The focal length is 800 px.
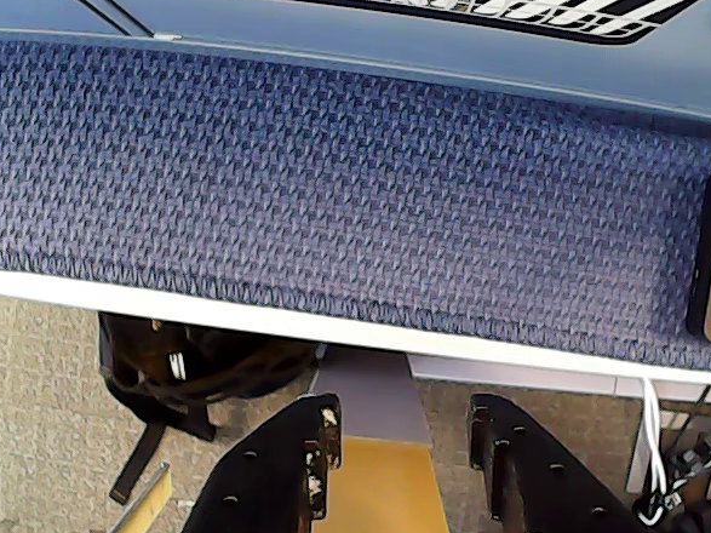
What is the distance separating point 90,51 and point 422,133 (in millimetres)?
134

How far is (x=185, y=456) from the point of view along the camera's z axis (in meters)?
0.55

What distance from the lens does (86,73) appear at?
12.09 inches

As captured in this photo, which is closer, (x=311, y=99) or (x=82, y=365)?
(x=311, y=99)

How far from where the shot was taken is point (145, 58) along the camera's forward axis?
305mm

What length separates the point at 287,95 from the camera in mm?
303

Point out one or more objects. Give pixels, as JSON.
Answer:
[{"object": "dark bag", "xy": [188, 365]}]

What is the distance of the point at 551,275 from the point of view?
0.31 meters

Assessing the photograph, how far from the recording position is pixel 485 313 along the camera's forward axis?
309mm

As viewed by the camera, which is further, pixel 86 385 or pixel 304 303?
pixel 86 385

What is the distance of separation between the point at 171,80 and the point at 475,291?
14.3 centimetres

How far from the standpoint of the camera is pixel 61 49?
0.31m

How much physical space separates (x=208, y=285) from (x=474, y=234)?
0.345ft

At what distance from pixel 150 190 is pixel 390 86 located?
0.10 m

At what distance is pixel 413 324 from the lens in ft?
1.01

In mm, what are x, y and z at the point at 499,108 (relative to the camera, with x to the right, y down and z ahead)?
(55, -61, 300)

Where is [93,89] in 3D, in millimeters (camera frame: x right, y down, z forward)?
(-103, -69, 308)
